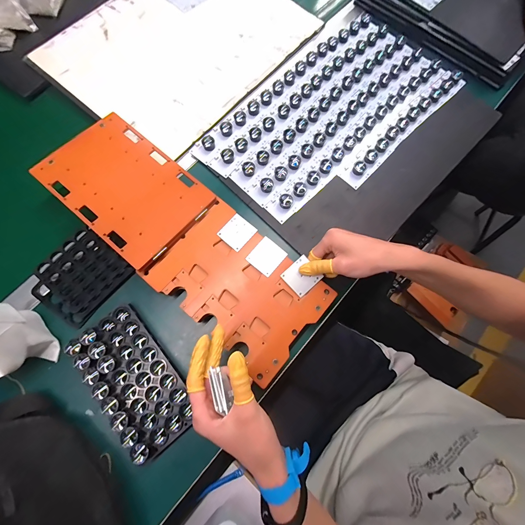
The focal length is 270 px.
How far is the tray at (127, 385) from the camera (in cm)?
37.0
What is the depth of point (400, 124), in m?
0.495
